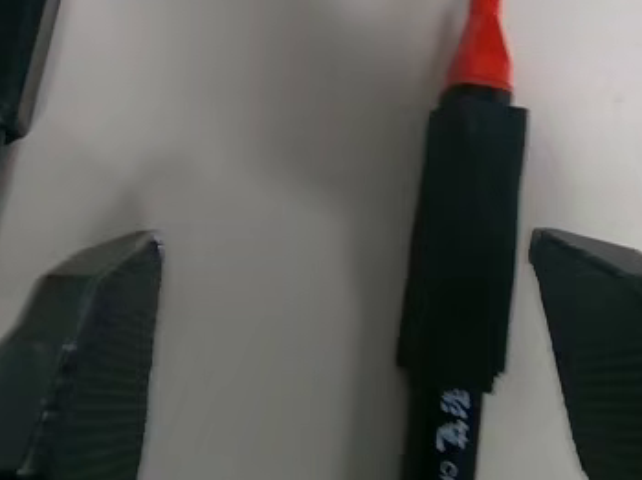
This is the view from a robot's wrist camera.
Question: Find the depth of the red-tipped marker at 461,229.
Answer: The red-tipped marker at 461,229 sits about 114 millimeters away.

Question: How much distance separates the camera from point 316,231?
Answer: Roughly 113 millimeters from the viewpoint.

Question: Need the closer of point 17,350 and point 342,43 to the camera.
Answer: Point 17,350 is closer to the camera.

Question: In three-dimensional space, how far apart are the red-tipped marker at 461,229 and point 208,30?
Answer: Close to 51 millimeters.

